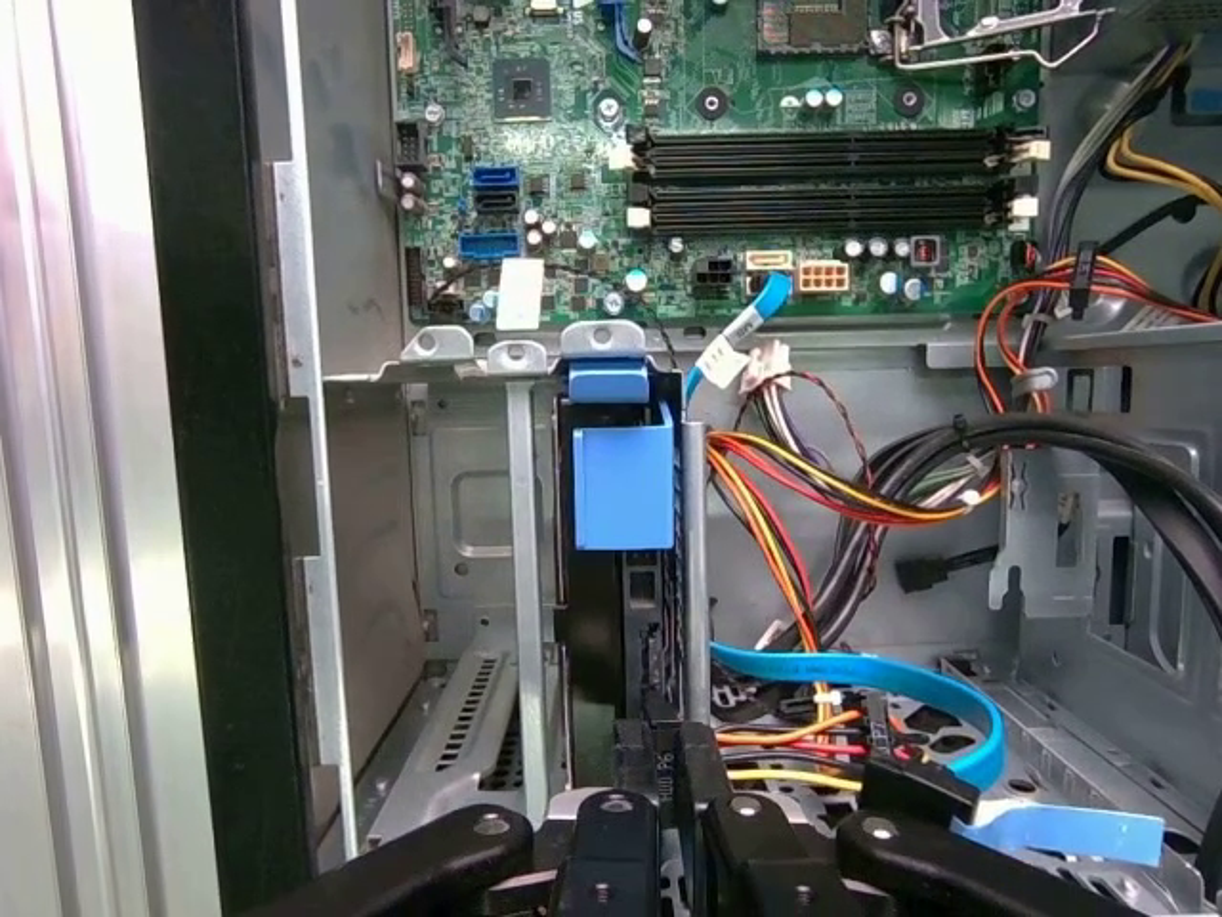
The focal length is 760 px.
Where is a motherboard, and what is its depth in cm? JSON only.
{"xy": [673, 151], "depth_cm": 27.9}
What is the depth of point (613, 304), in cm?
29.0
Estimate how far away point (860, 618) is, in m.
0.323
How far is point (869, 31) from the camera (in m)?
0.278
